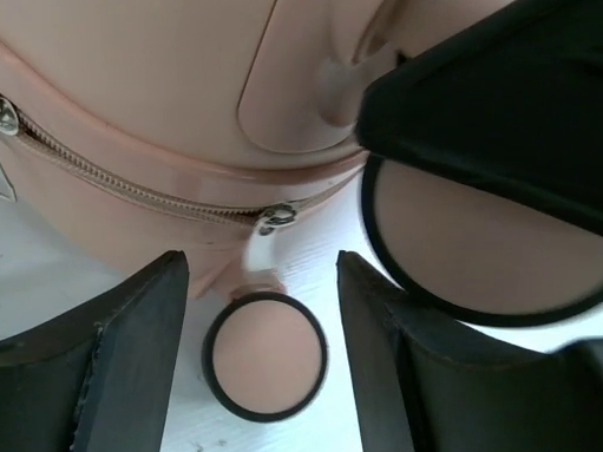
(1) For this image, determine the depth of the spot at pixel [366, 30]. Measure in centimeters.
Solution: 9.4
(2) Order the spot at pixel [196, 83] and the spot at pixel [406, 394] by distance to the camera: which is closest?
Solution: spot at pixel [406, 394]
(3) From where the camera is, is the spot at pixel [248, 209] the more distant one compared to the spot at pixel [6, 253]? Answer yes or no.
Solution: No
(4) depth check: the spot at pixel [590, 194] vs the spot at pixel [175, 32], which is farther
Solution: spot at pixel [175, 32]
(5) How far apart are the spot at pixel [196, 83] and the spot at pixel [248, 209] in real space, point to point? Measure in centimeters.
Solution: 5.2
(6) Distance between the spot at pixel [366, 30] and the spot at pixel [406, 394] please
Measure in centimeters.
Solution: 7.0
